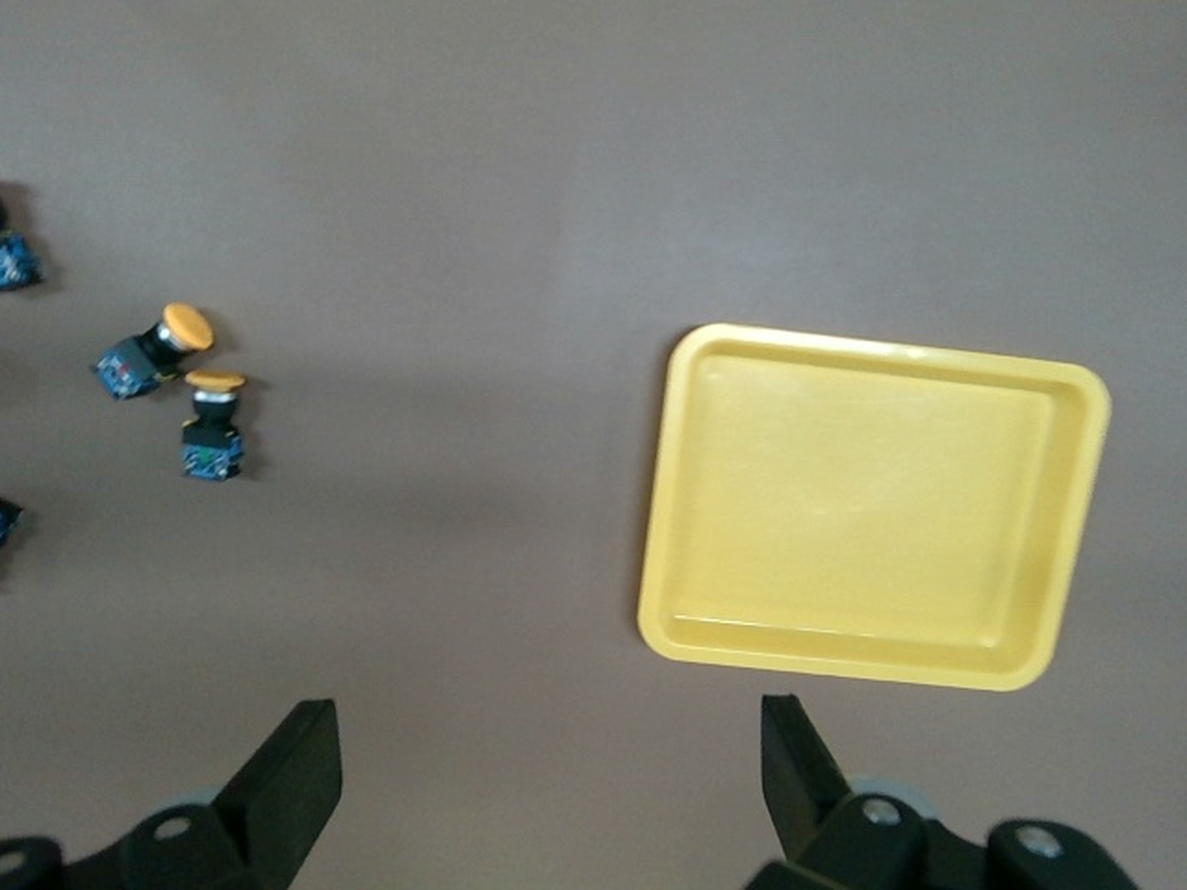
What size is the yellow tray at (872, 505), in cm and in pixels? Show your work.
Real size ≈ 33.3 cm
Opposite edges: (654, 486), (1080, 534)
Size in pixels = √((1080 - 654)² + (534 - 486)²) = 429 px
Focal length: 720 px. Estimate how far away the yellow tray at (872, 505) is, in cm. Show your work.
Depth = focal length · real size / size in pixels = 720 · 33.3 / 429 = 55.9 cm
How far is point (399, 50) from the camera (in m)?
0.508
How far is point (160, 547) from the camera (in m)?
0.570
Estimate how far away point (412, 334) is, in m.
0.543
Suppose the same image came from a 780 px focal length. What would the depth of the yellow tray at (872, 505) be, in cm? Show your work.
Depth = focal length · real size / size in pixels = 780 · 33.3 / 429 = 60.5 cm
